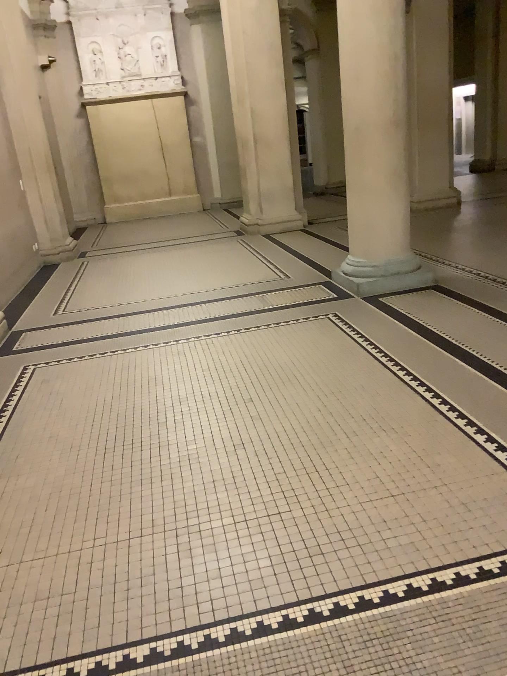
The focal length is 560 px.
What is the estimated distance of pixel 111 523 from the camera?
87.1 inches

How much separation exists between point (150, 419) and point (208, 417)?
0.33 metres

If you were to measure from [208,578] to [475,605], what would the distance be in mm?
834

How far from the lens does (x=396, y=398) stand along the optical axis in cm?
297

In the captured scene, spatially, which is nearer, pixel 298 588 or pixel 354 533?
pixel 298 588

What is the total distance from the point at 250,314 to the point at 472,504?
2895 millimetres

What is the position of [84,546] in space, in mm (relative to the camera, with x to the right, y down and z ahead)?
(-626, 806, 2092)

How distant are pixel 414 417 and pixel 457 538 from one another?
90cm

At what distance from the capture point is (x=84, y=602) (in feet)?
6.01

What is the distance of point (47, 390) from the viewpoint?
3.64 m

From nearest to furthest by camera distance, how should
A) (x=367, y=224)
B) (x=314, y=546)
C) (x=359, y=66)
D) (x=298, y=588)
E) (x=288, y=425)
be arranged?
(x=298, y=588) < (x=314, y=546) < (x=288, y=425) < (x=359, y=66) < (x=367, y=224)

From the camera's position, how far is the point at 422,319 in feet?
13.5

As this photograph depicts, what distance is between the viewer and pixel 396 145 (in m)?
4.66

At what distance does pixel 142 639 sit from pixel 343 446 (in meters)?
1.24

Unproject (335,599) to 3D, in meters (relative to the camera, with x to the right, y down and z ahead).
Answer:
(0.26, 0.83, 1.72)

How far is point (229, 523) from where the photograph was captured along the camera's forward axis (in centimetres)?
215

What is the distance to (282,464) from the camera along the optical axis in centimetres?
249

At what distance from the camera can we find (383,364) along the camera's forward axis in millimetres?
3424

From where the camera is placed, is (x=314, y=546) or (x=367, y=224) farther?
(x=367, y=224)

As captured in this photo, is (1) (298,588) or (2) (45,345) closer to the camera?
(1) (298,588)

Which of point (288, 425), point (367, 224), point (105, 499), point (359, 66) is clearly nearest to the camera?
point (105, 499)

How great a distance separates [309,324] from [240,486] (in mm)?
2121

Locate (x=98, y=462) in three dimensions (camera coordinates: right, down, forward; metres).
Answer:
(-0.74, 0.63, 2.68)
